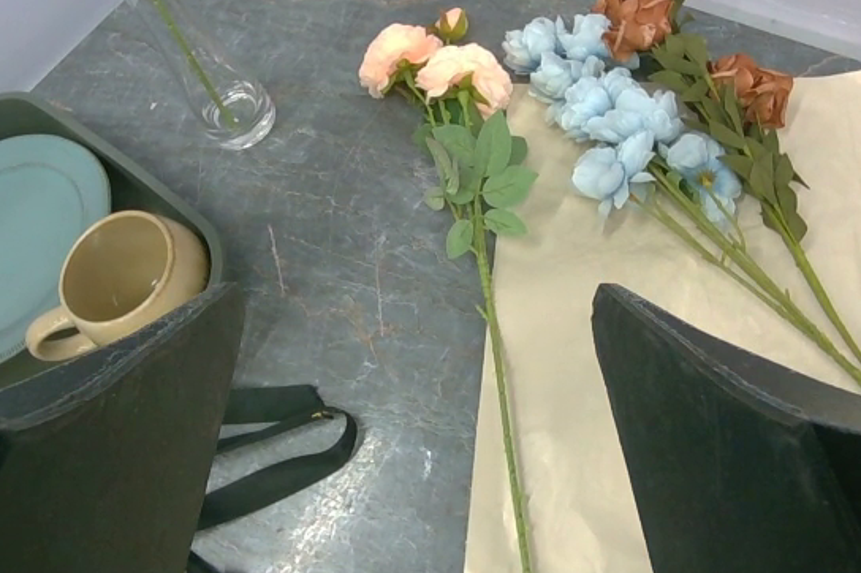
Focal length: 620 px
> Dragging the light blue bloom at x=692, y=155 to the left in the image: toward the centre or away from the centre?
Toward the centre
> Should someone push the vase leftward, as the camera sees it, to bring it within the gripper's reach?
No
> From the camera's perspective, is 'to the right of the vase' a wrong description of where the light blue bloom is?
No
